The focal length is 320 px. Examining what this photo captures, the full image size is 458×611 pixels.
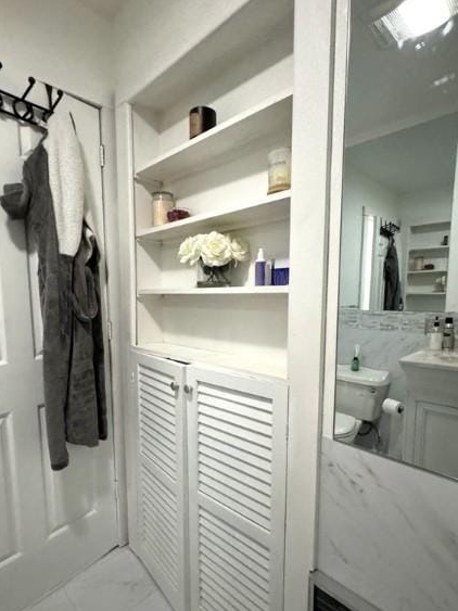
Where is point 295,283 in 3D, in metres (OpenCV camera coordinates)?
(0.18, -0.05, 0.87)

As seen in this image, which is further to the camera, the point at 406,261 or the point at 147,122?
the point at 147,122

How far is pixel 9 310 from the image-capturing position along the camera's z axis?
4.01 feet

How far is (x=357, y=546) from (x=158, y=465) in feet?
2.65

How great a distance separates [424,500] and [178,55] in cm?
150

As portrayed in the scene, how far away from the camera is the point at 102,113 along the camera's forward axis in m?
1.48

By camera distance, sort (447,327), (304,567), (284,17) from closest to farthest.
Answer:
(447,327) < (304,567) < (284,17)

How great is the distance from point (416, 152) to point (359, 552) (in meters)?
0.98

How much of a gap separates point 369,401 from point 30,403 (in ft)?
4.19

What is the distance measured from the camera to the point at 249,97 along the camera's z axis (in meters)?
1.20

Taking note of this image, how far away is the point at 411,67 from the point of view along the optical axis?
29.7 inches

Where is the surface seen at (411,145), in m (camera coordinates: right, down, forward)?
(0.42, -0.36, 0.78)

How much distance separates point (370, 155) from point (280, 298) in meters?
0.52

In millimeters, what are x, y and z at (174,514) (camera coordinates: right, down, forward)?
(-218, 836, 1206)

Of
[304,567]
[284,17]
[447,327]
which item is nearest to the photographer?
[447,327]

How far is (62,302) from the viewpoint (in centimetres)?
122

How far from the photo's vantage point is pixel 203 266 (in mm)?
1216

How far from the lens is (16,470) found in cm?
123

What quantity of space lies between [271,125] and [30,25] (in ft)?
3.35

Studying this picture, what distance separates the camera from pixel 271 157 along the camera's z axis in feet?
3.28

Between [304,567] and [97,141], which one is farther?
[97,141]

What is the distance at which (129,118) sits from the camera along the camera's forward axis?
1.44 metres
